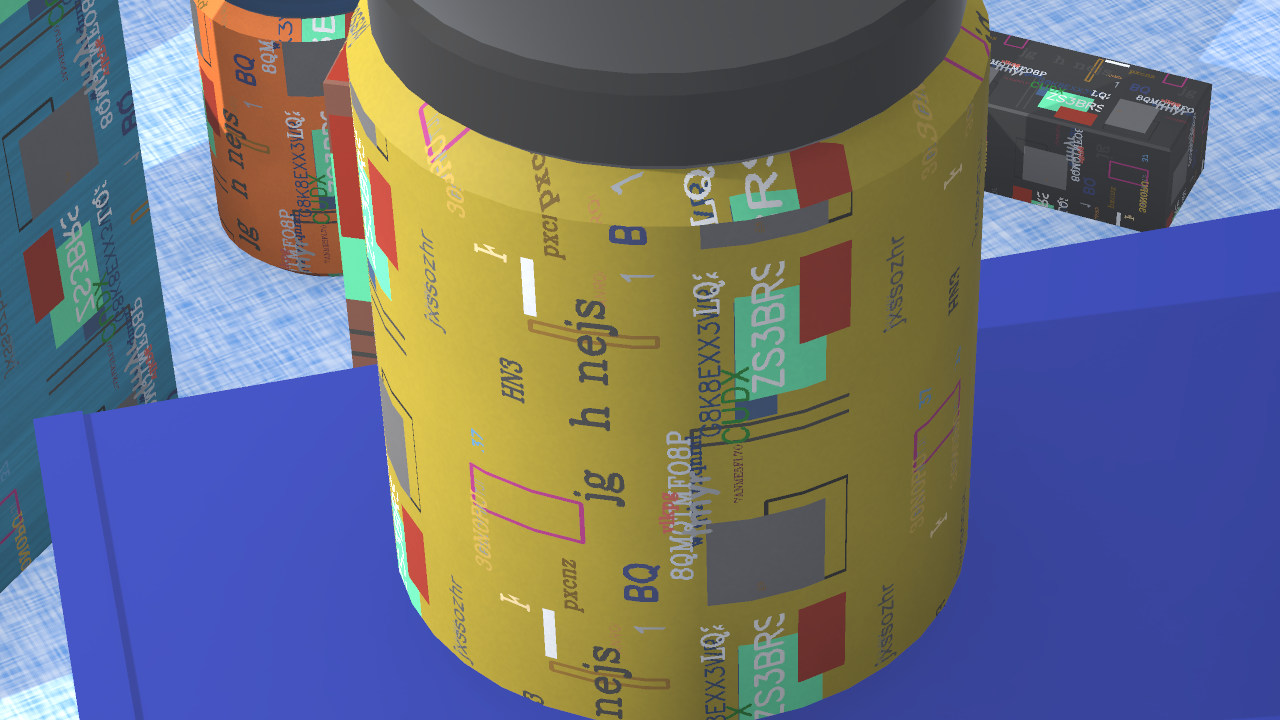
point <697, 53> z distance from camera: 16.6 inches
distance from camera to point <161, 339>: 39.6 inches
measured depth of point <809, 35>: 16.7 inches
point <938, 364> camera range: 18.4 inches
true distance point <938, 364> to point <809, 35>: 2.5 inches
